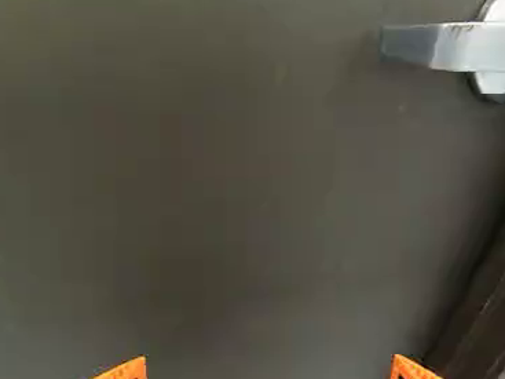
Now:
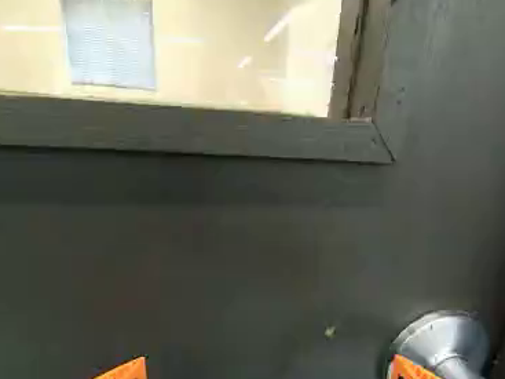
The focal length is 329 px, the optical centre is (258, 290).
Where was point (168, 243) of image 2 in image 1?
out of view
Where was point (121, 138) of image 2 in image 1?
out of view
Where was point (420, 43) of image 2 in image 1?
out of view
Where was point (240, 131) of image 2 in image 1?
out of view
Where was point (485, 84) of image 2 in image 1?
out of view
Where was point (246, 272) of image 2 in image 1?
out of view
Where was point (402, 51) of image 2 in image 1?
out of view
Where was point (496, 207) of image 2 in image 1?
out of view
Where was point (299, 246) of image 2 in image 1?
out of view
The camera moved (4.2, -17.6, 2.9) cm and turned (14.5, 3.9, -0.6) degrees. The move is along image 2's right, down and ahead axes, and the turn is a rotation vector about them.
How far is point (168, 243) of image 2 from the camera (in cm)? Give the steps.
In image 1: out of view, so can't triangulate
Depth by eye ≈ 18.0 cm
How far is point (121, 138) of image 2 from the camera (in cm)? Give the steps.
In image 1: out of view, so can't triangulate
Depth by eye ≈ 14.9 cm
